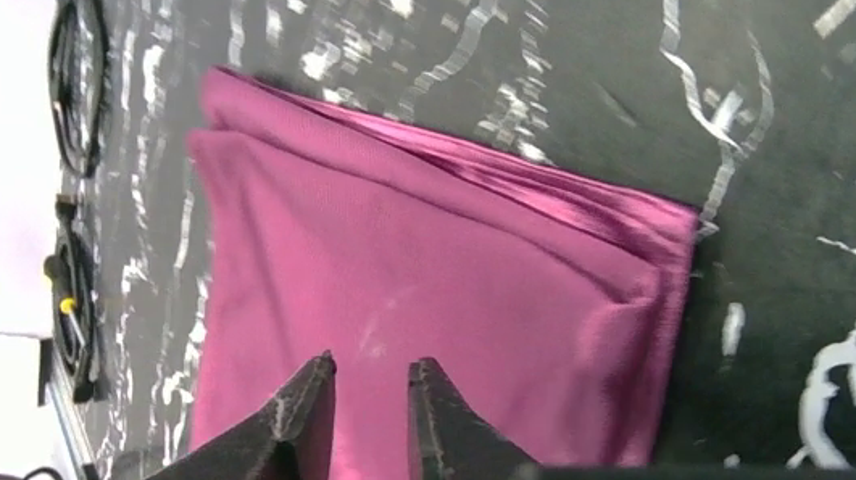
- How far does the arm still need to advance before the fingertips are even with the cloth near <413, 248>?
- 65 millimetres.
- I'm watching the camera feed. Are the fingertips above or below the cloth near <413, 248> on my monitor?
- Below.
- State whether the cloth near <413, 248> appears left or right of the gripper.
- Right.
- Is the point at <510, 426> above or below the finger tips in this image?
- Below.
